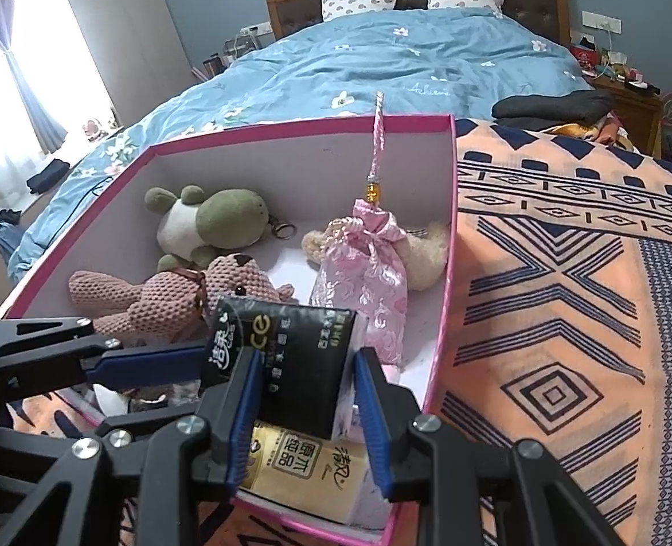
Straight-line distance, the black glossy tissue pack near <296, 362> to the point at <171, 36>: 3047 millimetres.
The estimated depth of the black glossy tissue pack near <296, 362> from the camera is 121 millimetres.
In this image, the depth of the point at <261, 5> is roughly 1834 millimetres.
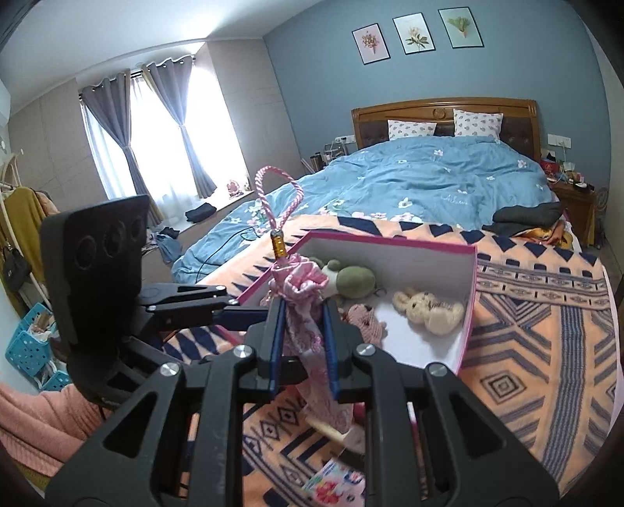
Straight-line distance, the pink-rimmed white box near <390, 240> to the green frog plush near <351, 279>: 87 millimetres.
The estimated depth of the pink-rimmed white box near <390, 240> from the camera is 344 millimetres.
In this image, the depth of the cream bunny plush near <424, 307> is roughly 291 millimetres.
